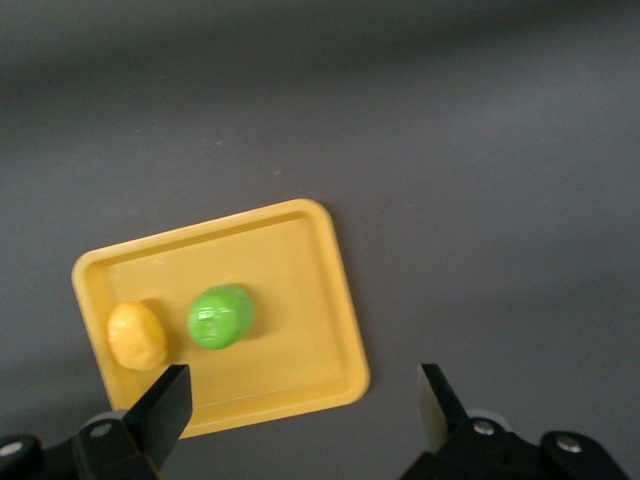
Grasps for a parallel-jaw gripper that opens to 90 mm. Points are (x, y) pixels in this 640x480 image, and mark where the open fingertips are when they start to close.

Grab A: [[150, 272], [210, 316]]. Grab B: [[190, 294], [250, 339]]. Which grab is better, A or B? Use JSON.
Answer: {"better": "B", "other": "finger_hits_object"}

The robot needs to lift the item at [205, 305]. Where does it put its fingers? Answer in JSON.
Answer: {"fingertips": [[192, 290], [247, 343]]}

